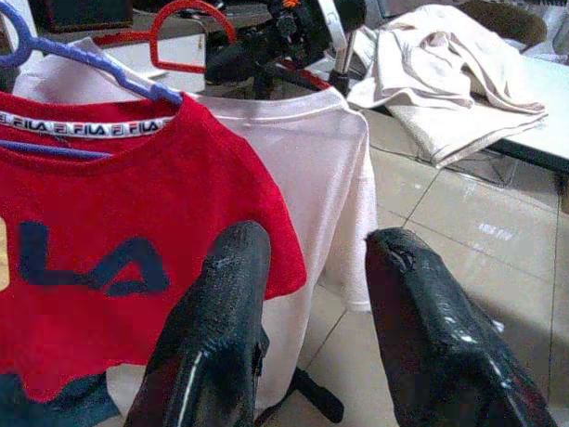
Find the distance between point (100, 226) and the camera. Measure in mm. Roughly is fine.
319
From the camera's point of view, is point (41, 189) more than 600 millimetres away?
no
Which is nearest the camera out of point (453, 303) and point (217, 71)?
point (453, 303)
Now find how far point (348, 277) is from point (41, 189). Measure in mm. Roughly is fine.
328
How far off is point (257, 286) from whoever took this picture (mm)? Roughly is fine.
76
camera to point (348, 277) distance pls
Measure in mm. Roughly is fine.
458
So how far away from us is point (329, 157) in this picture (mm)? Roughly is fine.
378
